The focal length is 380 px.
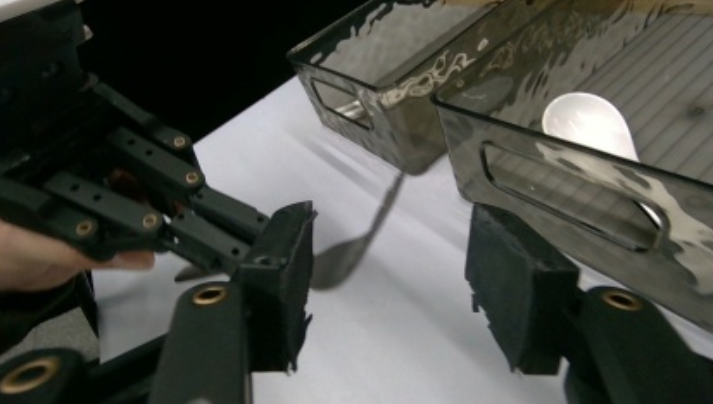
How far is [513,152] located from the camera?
17.2cm

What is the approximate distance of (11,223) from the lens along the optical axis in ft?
0.49

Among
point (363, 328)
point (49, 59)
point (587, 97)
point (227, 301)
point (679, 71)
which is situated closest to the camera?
point (227, 301)

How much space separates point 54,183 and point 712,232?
0.24 meters

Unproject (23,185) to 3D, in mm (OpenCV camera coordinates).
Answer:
(-127, -6, 141)

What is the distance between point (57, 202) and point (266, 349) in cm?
12.5

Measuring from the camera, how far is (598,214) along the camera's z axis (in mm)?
204

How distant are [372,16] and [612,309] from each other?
14.37 inches

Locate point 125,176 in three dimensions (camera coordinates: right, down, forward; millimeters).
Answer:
(-116, -13, 186)

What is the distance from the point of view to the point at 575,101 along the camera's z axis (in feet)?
0.77

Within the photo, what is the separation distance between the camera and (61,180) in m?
0.15

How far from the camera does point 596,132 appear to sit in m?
0.22

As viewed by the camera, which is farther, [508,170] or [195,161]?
[508,170]

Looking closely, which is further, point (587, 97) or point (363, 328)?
point (587, 97)

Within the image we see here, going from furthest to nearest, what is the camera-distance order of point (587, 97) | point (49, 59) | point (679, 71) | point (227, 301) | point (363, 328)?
point (679, 71)
point (587, 97)
point (363, 328)
point (49, 59)
point (227, 301)

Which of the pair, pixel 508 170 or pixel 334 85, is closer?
pixel 508 170

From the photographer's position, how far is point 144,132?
0.17 metres

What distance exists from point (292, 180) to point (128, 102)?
0.17 m

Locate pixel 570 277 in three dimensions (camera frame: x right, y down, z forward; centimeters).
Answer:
(3.9, 1.4, 6.8)

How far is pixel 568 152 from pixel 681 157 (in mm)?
117

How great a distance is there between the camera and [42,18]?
14.1 centimetres

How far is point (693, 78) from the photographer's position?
0.24 meters

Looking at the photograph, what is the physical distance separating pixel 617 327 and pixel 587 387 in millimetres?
12
